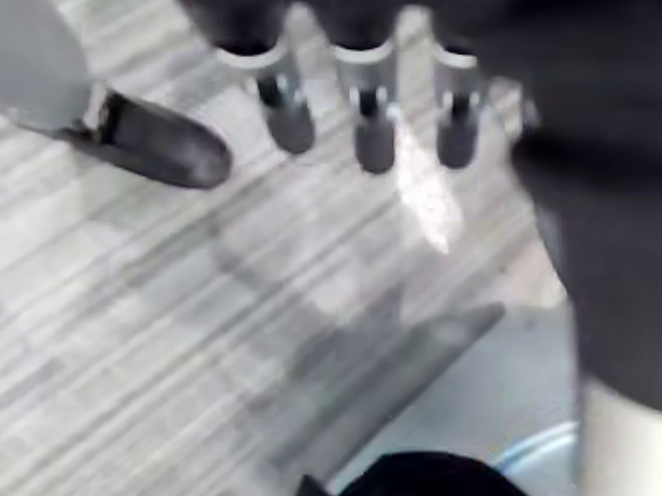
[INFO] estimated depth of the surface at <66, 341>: 53.7 centimeters
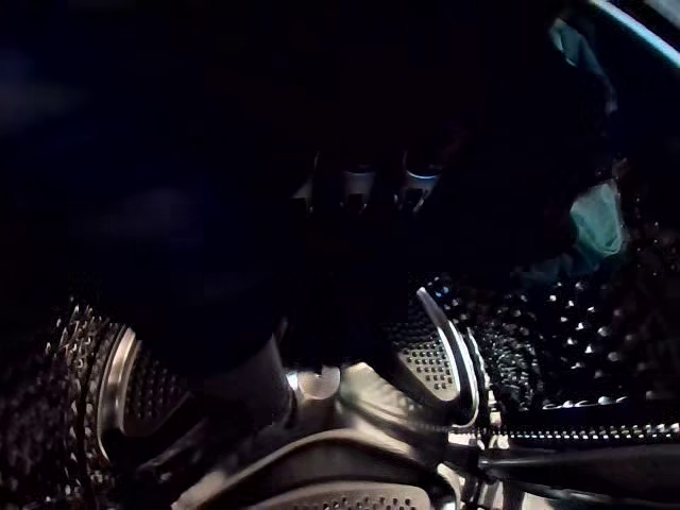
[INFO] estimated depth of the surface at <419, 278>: 12.4 centimeters
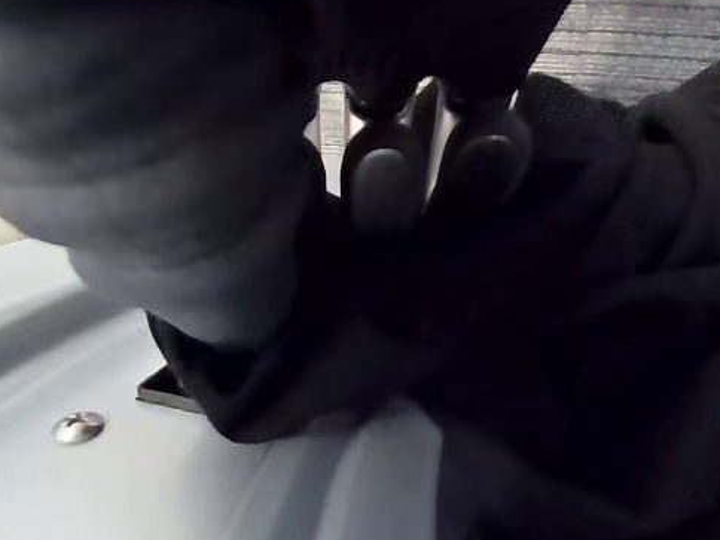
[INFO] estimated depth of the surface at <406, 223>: 8.3 centimeters
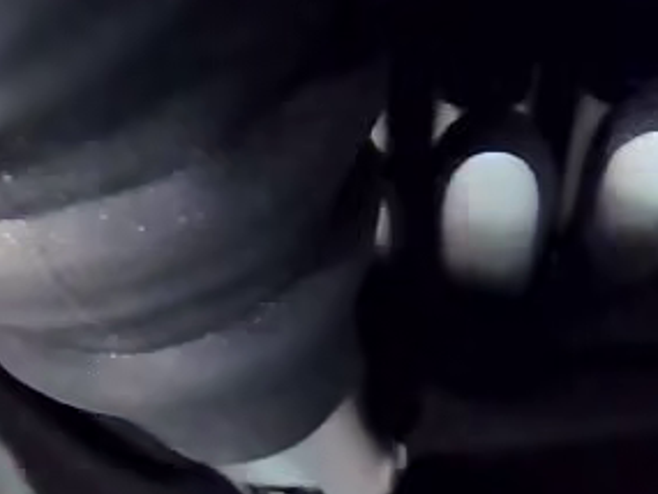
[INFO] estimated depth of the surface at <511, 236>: 8.0 centimeters
